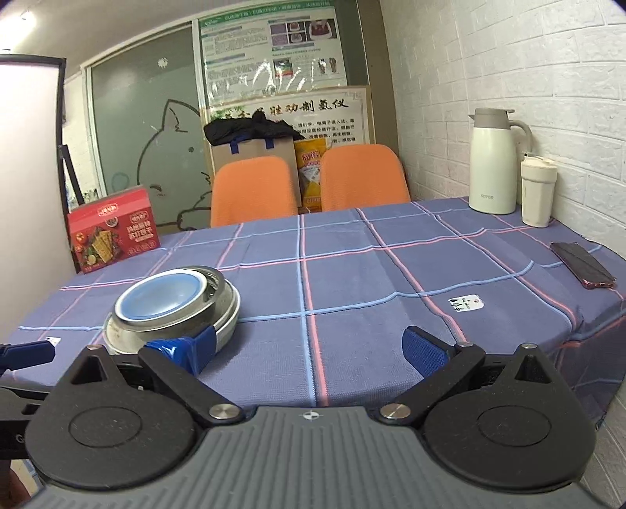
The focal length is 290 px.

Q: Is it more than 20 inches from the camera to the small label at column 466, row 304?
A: no
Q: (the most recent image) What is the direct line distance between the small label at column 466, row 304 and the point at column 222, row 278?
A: 11.4 inches
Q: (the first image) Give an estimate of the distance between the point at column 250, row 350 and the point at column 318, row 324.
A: 3.2 inches
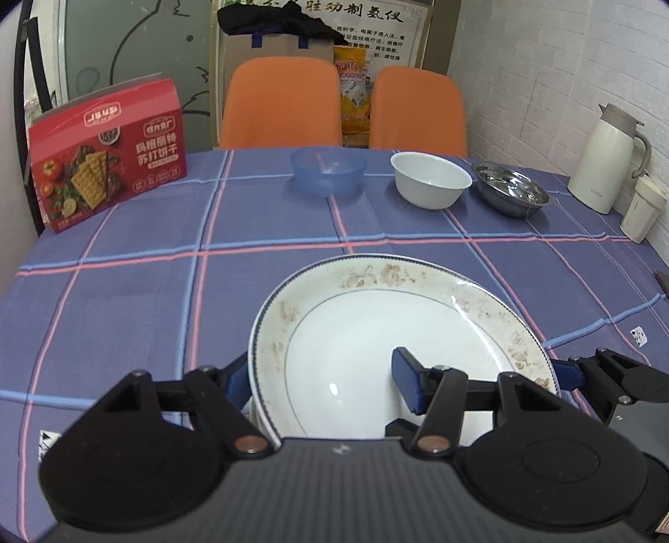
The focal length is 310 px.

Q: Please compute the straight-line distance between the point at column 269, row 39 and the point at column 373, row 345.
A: 46.0 inches
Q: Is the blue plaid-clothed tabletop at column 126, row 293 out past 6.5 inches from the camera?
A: yes
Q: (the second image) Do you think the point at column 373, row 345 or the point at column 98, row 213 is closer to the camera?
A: the point at column 373, row 345
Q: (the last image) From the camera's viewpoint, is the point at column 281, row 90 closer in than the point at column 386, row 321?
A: no
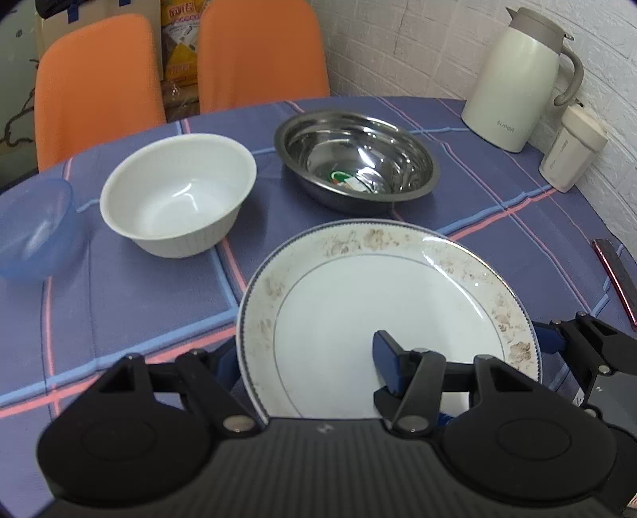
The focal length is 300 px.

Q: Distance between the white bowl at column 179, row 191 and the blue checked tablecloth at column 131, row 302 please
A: 4.0 inches
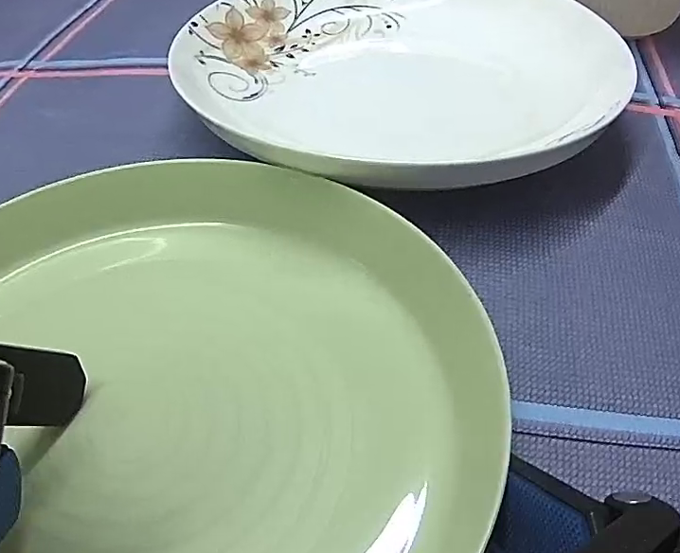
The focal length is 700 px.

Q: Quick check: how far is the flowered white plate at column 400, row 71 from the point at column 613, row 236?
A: 4.8 inches
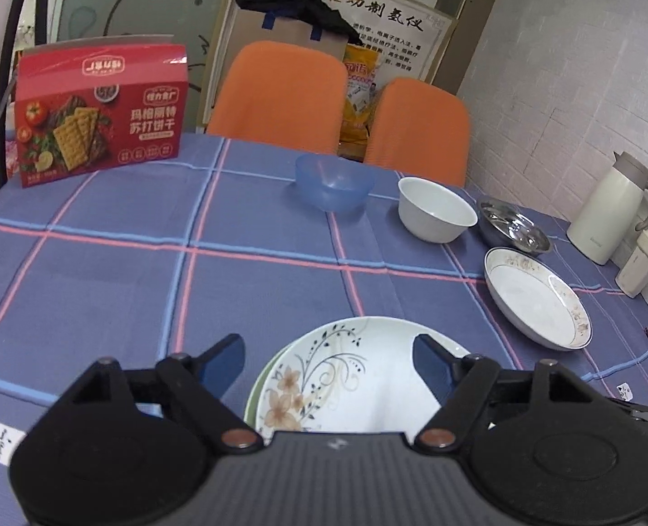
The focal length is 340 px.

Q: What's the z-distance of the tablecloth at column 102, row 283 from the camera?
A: 8.9 inches
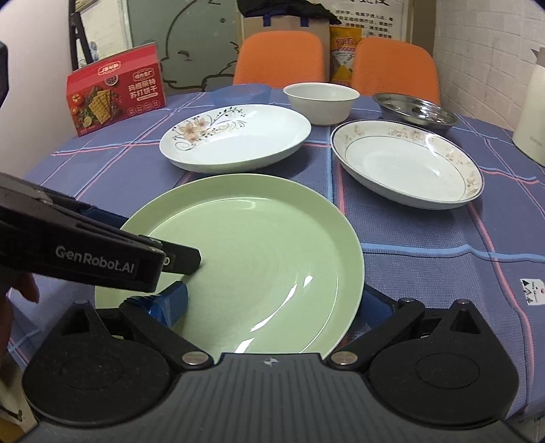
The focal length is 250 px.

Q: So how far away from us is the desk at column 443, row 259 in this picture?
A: 6.3 inches
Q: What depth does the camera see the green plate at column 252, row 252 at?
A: 6.2 inches
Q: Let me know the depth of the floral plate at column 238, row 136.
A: 12.7 inches
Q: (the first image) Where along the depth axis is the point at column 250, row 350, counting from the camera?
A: 11.4 inches
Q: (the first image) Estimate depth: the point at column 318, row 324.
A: 12.7 inches
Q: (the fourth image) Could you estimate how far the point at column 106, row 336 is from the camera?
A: 6.4 inches
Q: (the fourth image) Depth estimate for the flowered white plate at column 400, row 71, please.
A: 11.4 inches
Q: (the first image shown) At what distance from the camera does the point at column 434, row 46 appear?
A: 32.4 inches
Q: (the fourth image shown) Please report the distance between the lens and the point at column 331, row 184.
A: 6.9 inches
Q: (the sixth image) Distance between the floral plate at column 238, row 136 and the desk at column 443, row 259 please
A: 10.9 inches
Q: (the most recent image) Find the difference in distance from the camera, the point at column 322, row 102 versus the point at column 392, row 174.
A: 2.4 inches
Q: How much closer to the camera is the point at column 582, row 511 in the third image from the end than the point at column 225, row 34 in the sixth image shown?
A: 42.3 inches
